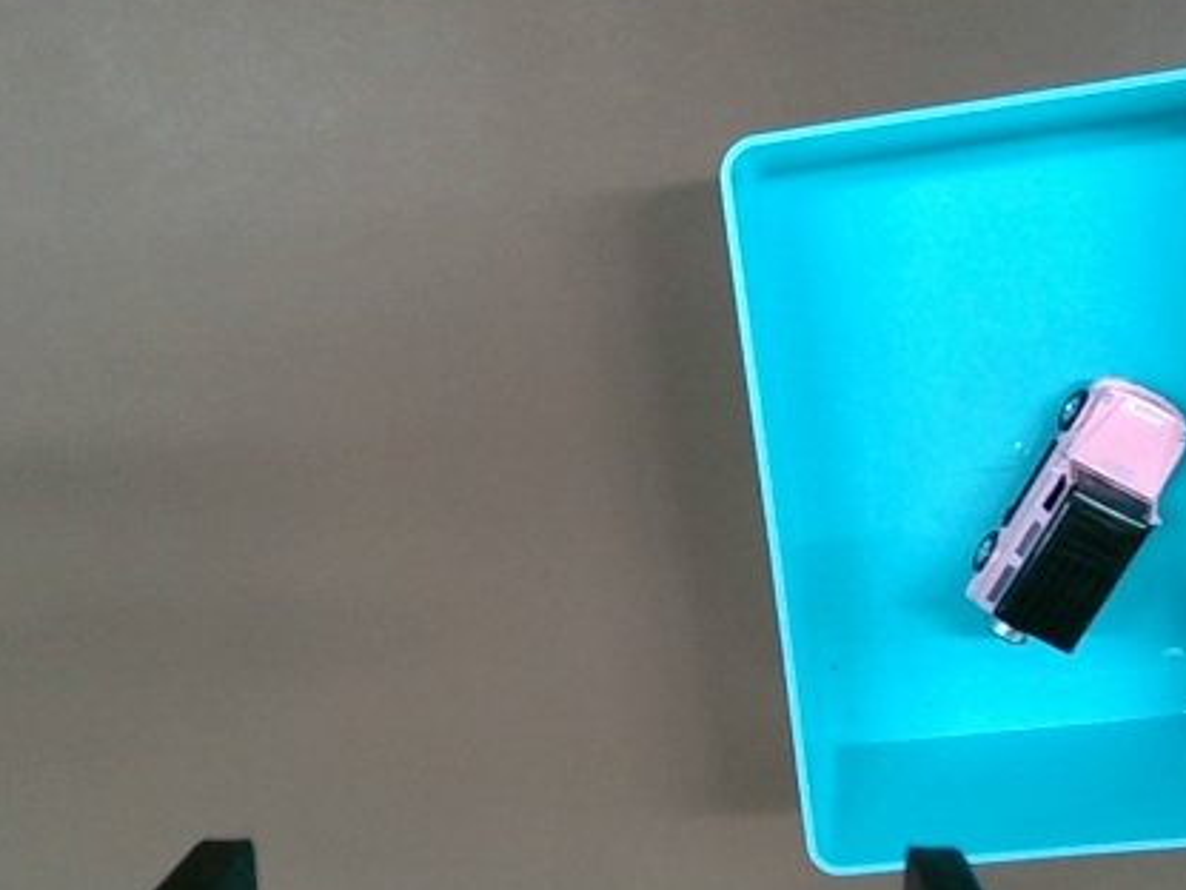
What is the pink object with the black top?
A toy car
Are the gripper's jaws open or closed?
Open
How wide does the hand have to open to take the jeep at (1079, 512)? Answer in metres. Number only.
0.058
real length of the jeep at (1079, 512)? Answer in metres. Number only.
0.129
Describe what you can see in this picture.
A bright blue plastic tray sits on a plain brownish-grey surface, running off the right side of the view. Inside it is a small pink and black toy vehicle. Two dark gripper fingertips show along the bottom edge, and the left part of the surface is empty.
